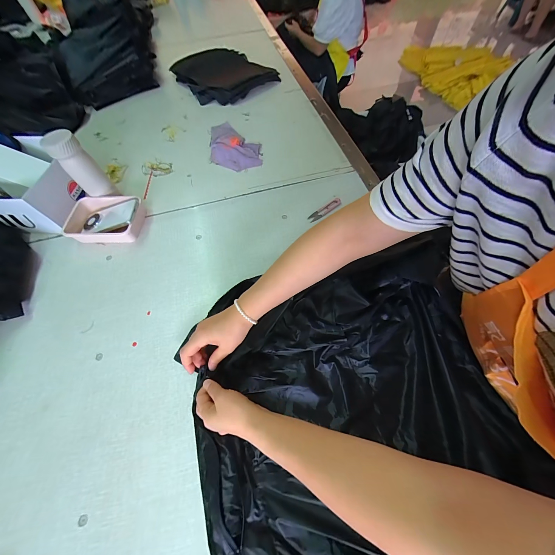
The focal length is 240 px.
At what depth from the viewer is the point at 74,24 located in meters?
1.015

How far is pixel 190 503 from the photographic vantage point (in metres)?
0.358

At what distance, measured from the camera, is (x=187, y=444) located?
0.390 m

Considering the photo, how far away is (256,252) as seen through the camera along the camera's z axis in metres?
0.562

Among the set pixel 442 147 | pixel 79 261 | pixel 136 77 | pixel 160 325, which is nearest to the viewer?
pixel 442 147

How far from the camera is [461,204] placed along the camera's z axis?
219mm

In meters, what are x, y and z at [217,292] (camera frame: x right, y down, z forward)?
(-0.133, 0.034, 0.519)

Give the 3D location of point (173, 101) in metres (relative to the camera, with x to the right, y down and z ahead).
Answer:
(-0.385, -0.650, 0.871)

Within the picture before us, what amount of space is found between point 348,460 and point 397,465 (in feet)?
0.154

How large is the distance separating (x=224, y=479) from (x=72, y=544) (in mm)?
242

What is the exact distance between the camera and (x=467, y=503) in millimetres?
186

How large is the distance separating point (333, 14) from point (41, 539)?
235.4 centimetres

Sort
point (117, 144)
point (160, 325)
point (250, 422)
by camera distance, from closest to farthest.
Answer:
point (250, 422) → point (160, 325) → point (117, 144)

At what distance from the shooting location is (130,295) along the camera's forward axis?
0.523 meters

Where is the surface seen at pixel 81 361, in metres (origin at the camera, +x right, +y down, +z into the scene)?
(-0.387, 0.167, 0.465)

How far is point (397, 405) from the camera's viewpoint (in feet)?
1.326

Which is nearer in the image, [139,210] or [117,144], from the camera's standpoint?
[139,210]

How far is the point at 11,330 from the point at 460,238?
809mm

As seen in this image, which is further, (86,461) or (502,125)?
(86,461)

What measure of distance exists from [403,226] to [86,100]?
1.250 m

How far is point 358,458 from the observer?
0.242 m

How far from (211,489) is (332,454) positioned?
0.690 ft

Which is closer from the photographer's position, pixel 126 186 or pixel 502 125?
pixel 502 125
